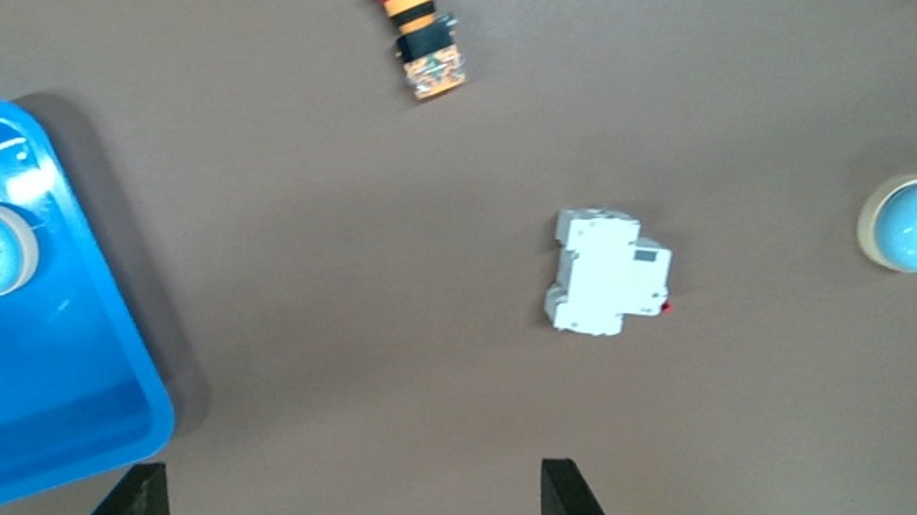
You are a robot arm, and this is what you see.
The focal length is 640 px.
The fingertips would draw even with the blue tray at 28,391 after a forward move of 30.0 cm.
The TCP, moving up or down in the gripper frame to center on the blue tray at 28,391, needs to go 8.6 cm down.
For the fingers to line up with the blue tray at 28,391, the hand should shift 26.0 cm to the left.
